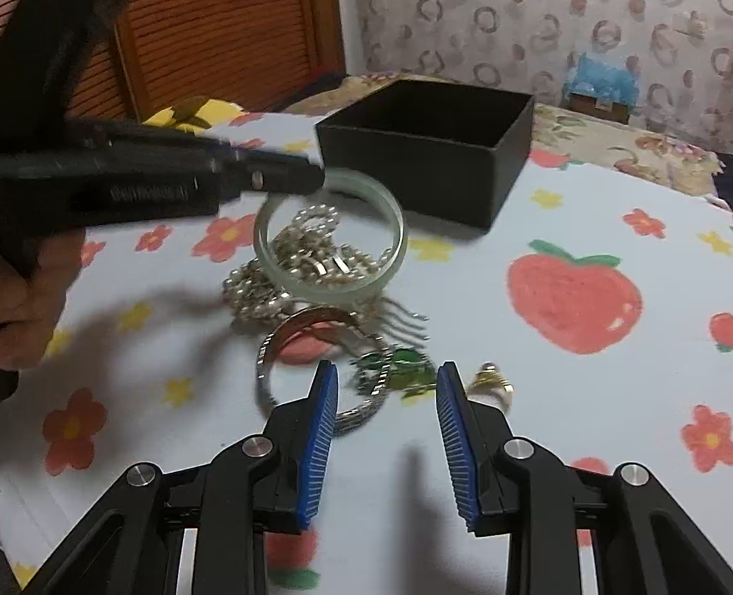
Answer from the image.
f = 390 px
The surface at 514,97 is at a depth of 27.0 cm.
Relative to the camera, the surface at 574,231 sits at a depth of 22.5 cm.
Of the surface at 88,155 and the surface at 130,350, the one farther from the camera is the surface at 130,350.
The surface at 585,6 has a depth from the camera of 125.1 cm.
From the lens, the surface at 266,370 is about 18.0 cm away.
The camera is separated from the surface at 649,155 by 86.7 cm.
The segment joining the surface at 266,370 and the surface at 88,155 has a length of 12.4 cm.
